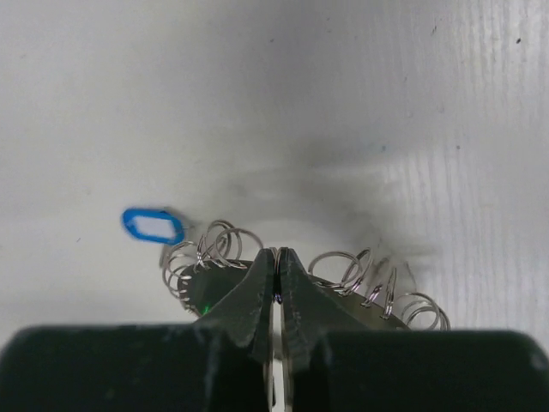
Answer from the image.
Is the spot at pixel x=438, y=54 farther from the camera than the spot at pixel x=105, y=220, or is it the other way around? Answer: spot at pixel x=105, y=220
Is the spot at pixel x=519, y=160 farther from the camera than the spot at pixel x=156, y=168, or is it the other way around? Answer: spot at pixel x=156, y=168
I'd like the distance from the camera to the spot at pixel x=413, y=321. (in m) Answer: 0.206
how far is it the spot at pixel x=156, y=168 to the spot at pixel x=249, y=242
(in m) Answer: 0.067
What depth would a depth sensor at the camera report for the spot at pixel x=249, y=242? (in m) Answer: 0.215
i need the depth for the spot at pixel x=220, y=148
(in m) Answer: 0.190
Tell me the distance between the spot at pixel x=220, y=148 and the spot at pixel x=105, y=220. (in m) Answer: 0.108
